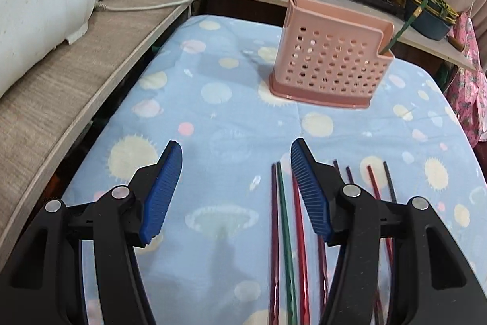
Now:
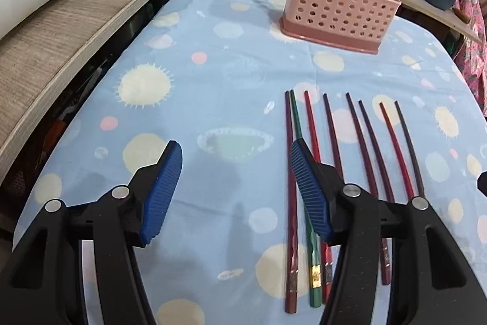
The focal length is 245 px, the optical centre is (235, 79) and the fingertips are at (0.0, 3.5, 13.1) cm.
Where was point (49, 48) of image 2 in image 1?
[37, 125]
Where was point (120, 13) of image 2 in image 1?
[105, 85]
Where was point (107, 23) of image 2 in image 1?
[93, 98]
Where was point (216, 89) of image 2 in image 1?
[204, 164]
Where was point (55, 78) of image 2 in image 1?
[45, 163]
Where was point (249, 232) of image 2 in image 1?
[235, 300]
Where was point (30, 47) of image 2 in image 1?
[18, 120]
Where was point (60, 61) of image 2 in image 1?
[49, 143]
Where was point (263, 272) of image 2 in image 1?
out of view
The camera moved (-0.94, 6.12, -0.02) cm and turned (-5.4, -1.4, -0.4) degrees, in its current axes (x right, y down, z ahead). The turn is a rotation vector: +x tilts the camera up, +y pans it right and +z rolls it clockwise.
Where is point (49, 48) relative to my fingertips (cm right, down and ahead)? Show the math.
In image 1: (37, 125)
Lens distortion: too large to triangulate
Depth ≈ 20.4 cm
Right of the camera ≈ -19.7 cm
Down from the camera ≈ -3.3 cm
From the fingertips = (right, down, depth) − fingertips = (-19.7, -3.3, 20.4) − (0.0, 3.5, 13.1) = (-19.7, -6.8, 7.3) cm
If I closed now, would that point be between the fingertips? no
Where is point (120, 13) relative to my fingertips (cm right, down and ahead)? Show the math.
In image 1: (105, 85)
Lens distortion: too large to triangulate
Depth ≈ 26.1 cm
Right of the camera ≈ -13.7 cm
Down from the camera ≈ -7.9 cm
From the fingertips = (right, down, depth) − fingertips = (-13.7, -7.9, 26.1) − (0.0, 3.5, 13.1) = (-13.7, -11.4, 13.0) cm
If I closed now, would that point be between the fingertips? no
